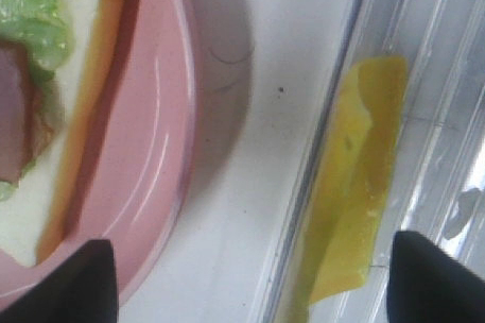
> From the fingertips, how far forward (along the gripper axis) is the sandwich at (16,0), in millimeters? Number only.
61
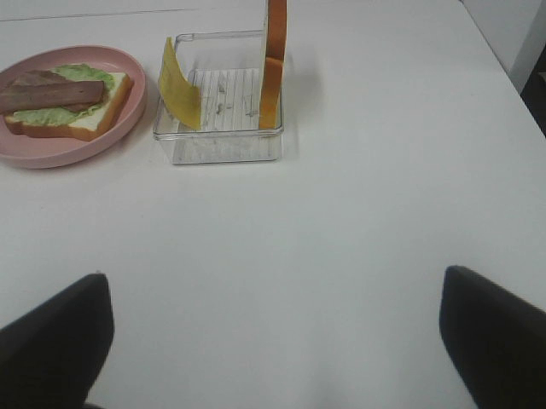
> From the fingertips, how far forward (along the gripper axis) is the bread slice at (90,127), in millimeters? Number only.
375
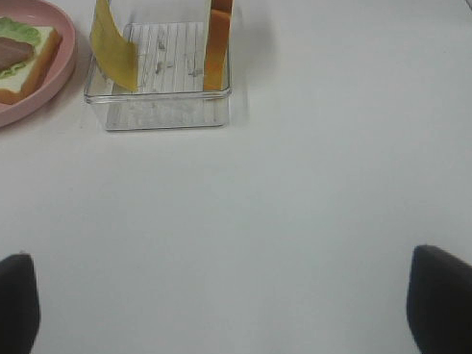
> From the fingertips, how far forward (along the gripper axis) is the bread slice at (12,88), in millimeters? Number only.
373
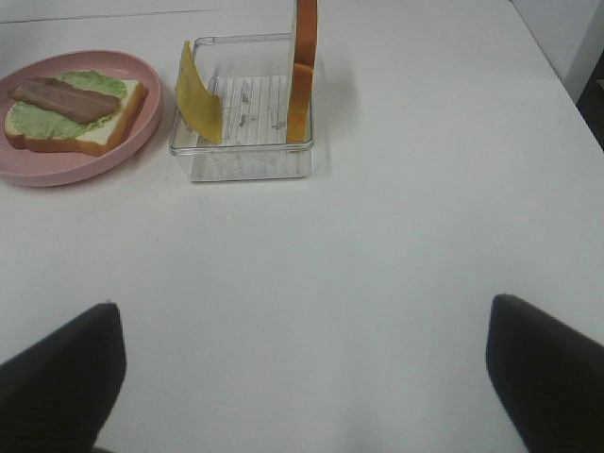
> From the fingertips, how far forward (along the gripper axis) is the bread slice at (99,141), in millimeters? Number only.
373
